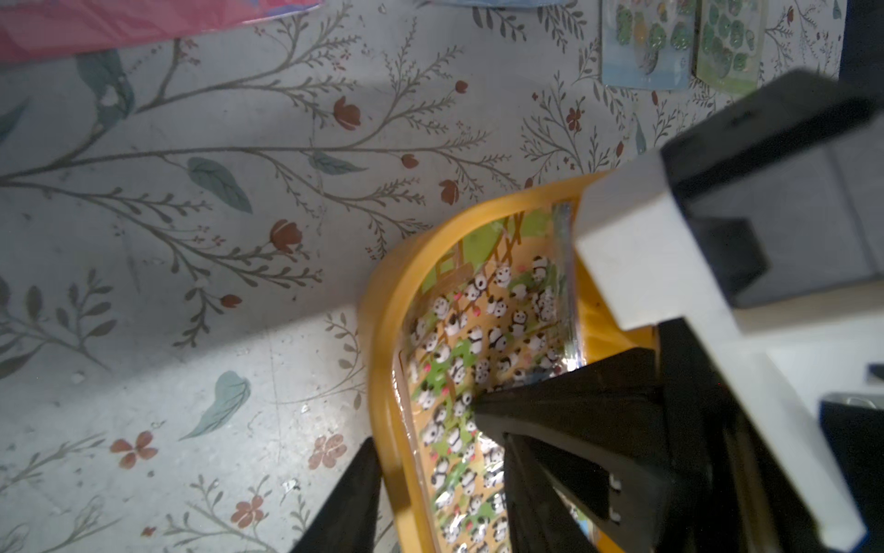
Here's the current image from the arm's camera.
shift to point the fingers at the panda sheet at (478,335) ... 17 mm to the right, then 2 mm up
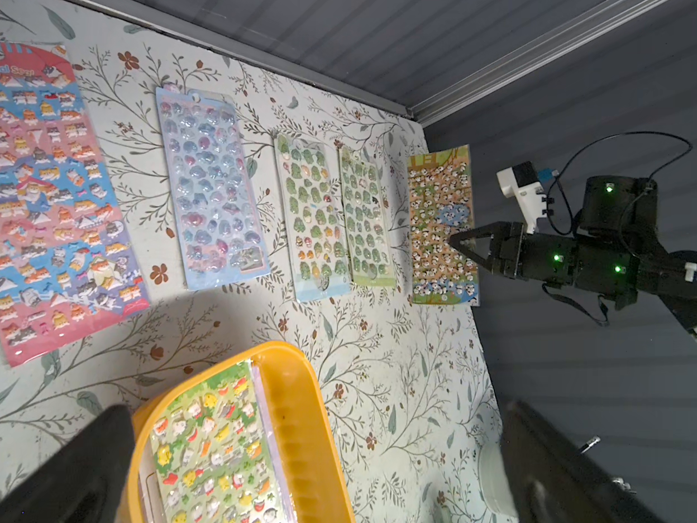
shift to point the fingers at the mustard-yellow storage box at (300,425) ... 13 mm to the left, then 222 mm down
